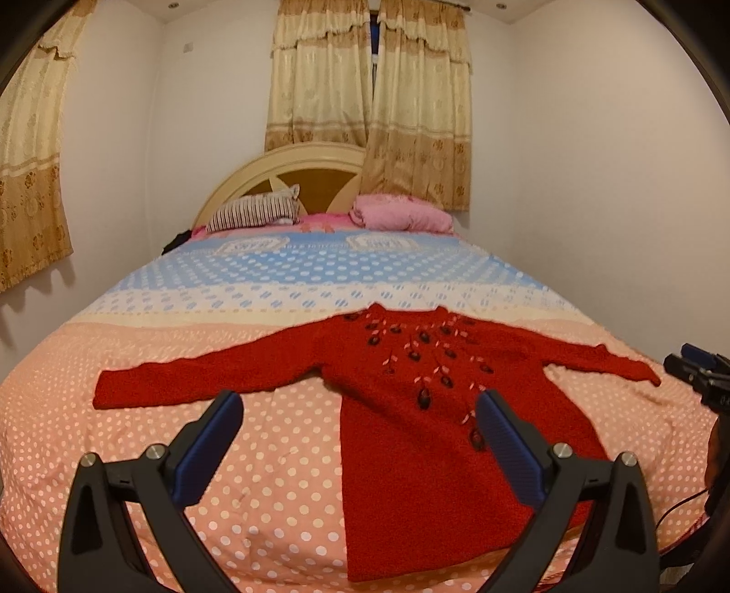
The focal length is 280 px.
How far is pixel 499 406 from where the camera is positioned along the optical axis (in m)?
0.09

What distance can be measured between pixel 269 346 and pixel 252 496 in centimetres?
27.0

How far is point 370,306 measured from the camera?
593 mm

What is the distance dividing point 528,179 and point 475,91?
0.83 metres

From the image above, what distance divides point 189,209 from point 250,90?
3.393 ft

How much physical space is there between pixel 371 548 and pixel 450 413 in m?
0.19

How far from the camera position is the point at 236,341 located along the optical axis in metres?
0.47

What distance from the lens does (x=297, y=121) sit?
158.9 cm

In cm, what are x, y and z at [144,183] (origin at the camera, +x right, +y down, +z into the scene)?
(-175.0, -106.0, 162.1)

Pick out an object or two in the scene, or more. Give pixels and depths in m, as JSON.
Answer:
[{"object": "bed", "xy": [274, 456], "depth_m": 0.268}, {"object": "headboard", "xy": [292, 160], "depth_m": 1.698}]

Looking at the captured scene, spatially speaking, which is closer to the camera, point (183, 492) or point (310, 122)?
point (183, 492)

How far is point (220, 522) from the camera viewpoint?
187 millimetres

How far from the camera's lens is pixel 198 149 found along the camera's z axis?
1.61 m

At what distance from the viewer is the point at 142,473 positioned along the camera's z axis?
51mm

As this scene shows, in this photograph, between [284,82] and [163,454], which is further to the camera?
[284,82]

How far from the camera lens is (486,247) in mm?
2145

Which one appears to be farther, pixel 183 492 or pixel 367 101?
pixel 367 101

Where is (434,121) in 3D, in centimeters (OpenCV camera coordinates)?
(56.1, -137.7, 162.1)
